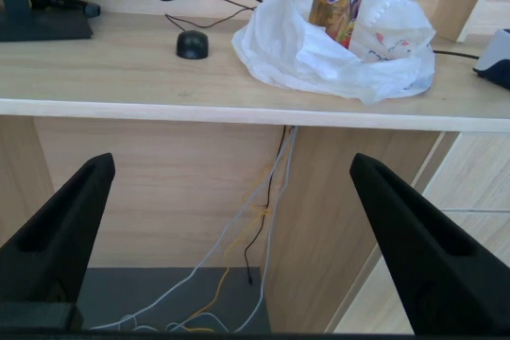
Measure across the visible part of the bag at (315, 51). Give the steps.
Real size ≈ 27.9 cm
Edges: (236, 51), (432, 51)
Size in pixels = 432 − 236 = 196 px
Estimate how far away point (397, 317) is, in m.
0.653
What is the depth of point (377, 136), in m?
0.529
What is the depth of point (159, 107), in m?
0.351
